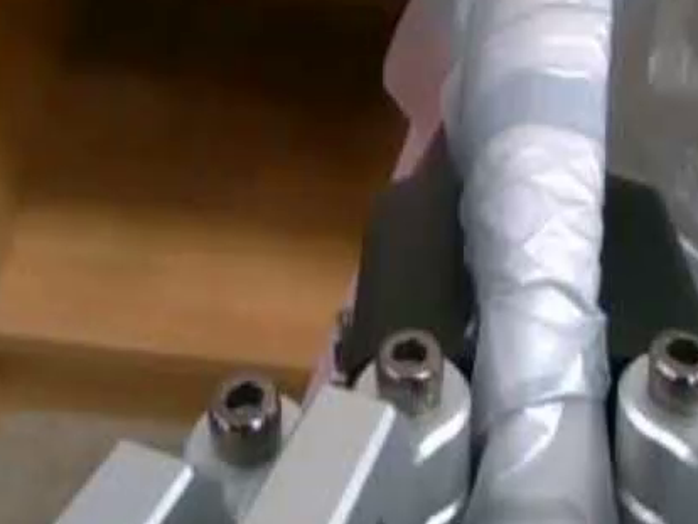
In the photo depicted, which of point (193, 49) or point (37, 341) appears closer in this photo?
point (37, 341)

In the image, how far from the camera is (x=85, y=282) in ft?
1.646

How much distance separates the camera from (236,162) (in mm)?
574

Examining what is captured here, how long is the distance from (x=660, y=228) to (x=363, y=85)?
21.19 inches

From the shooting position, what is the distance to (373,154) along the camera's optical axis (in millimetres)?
602

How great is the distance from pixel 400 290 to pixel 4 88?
0.410 m

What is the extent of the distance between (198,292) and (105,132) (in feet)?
0.395

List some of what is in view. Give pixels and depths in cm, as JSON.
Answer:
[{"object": "garbage bag", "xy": [533, 219], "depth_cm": 10.4}]

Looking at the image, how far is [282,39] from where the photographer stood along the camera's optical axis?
0.653m

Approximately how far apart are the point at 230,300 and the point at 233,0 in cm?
23.4

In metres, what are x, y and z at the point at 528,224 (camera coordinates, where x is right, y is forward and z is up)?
(0.023, 0.104, 0.004)

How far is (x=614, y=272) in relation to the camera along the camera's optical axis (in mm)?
109

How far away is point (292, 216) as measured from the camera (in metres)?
0.557

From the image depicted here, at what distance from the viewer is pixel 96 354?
0.485m

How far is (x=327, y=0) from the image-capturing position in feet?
2.253

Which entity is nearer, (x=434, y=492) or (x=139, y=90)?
(x=434, y=492)

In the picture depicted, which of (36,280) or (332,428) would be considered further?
(36,280)

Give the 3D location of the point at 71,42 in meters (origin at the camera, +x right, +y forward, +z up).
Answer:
(-0.195, 0.594, 0.118)
